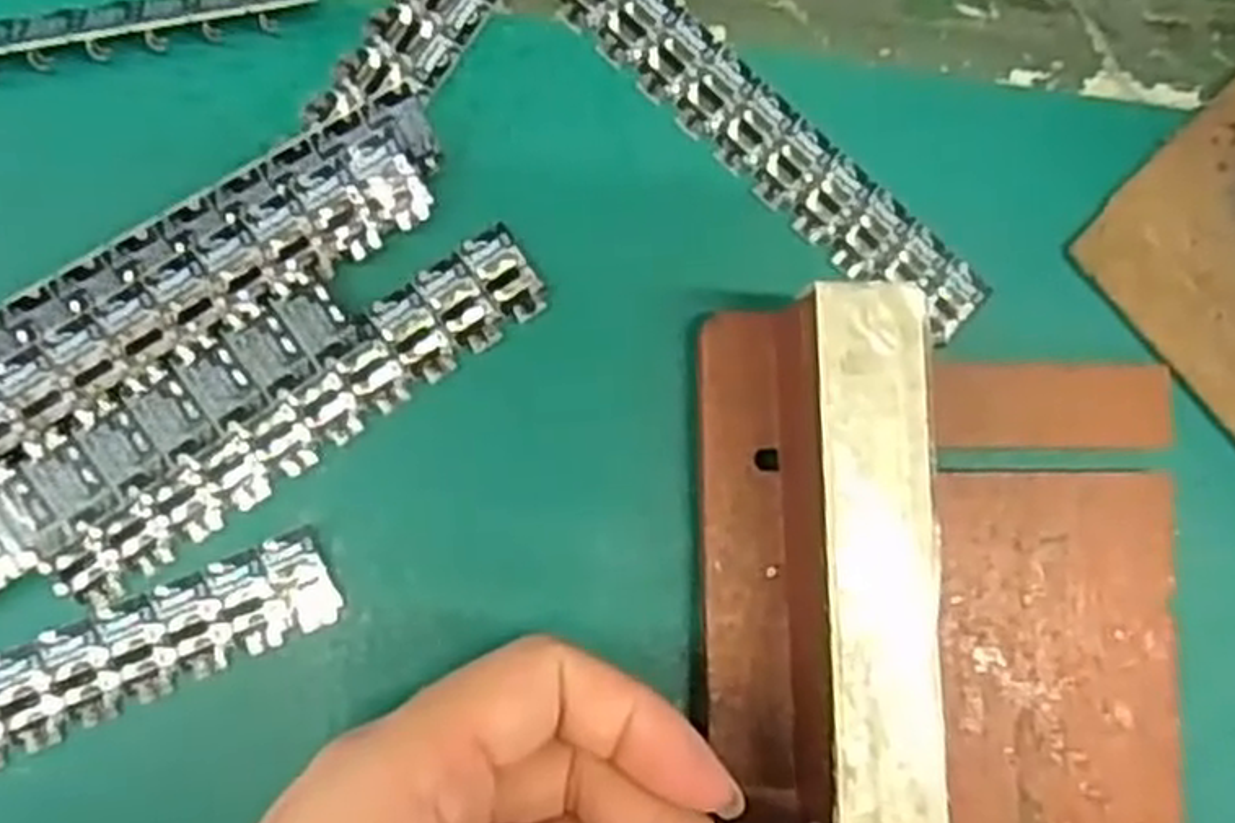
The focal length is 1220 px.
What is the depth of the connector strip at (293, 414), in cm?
23.9
